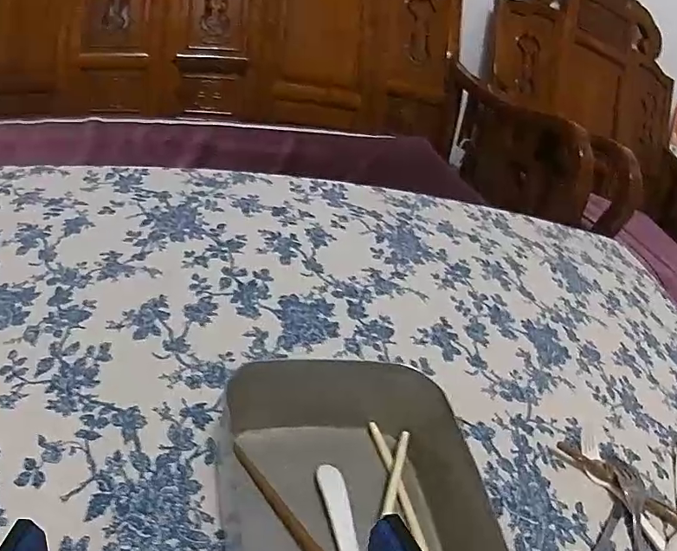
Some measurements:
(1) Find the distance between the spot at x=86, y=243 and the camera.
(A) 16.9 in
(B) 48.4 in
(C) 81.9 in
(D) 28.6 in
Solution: (A) 16.9 in
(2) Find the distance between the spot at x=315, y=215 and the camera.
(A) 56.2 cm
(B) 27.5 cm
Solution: (A) 56.2 cm
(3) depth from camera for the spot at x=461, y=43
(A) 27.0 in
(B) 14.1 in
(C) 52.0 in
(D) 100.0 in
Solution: (C) 52.0 in
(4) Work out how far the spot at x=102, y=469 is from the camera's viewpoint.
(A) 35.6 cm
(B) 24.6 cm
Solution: (B) 24.6 cm
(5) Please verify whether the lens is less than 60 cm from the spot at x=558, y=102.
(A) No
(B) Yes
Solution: (A) No
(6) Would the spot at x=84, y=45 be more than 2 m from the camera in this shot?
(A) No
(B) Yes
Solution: (A) No
